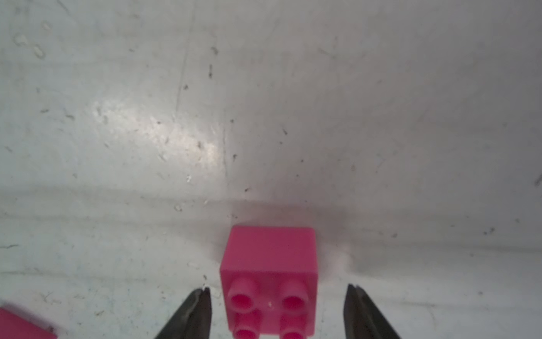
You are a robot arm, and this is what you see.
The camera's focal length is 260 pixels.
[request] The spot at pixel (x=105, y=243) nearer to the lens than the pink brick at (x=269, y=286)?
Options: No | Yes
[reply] No
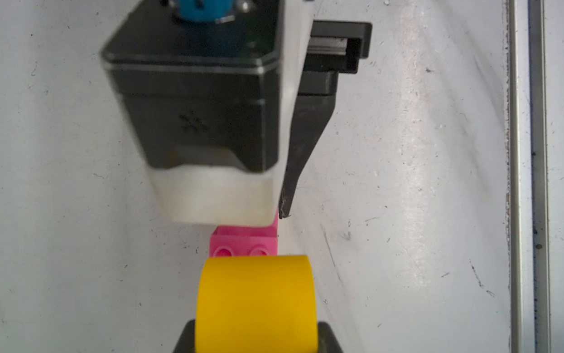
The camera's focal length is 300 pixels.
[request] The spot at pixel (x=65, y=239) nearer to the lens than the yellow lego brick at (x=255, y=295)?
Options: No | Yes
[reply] No
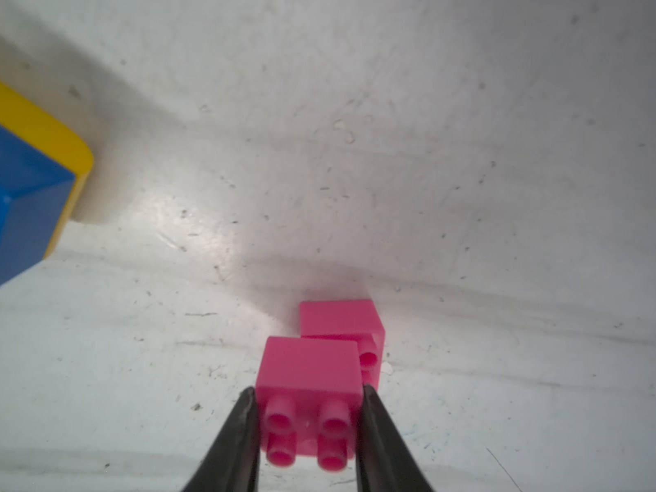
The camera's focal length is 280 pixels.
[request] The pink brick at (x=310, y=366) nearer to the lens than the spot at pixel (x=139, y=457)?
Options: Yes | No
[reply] Yes
